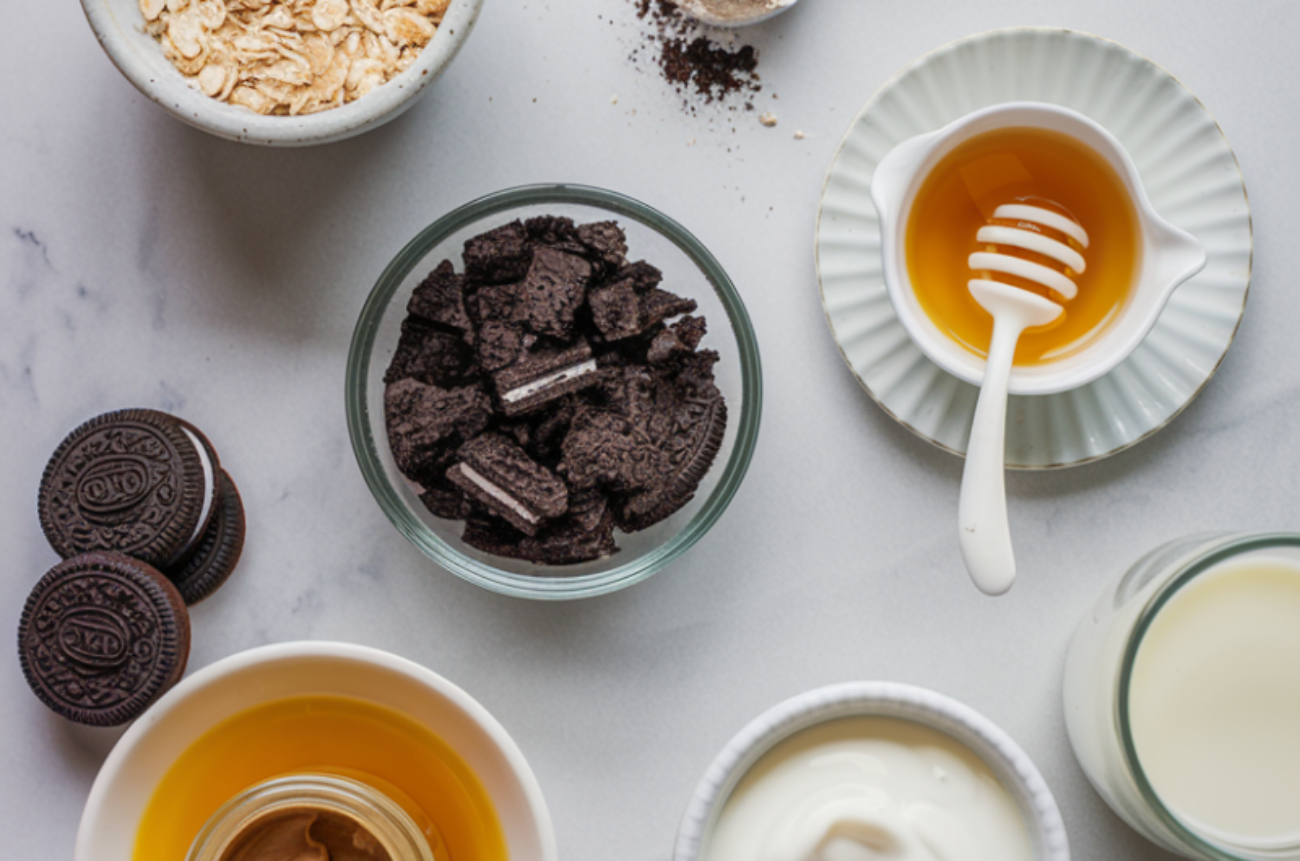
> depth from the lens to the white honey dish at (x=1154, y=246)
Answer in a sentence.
The photo places the white honey dish at (x=1154, y=246) at a depth of 349 millimetres.
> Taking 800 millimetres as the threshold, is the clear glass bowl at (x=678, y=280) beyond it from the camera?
no
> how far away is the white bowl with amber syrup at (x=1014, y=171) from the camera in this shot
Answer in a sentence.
Measured from the camera, the white bowl with amber syrup at (x=1014, y=171) is 364 millimetres away.
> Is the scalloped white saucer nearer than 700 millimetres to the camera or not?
yes
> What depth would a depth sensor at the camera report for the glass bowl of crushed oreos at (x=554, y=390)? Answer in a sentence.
The distance from the camera to the glass bowl of crushed oreos at (x=554, y=390) is 352 millimetres.
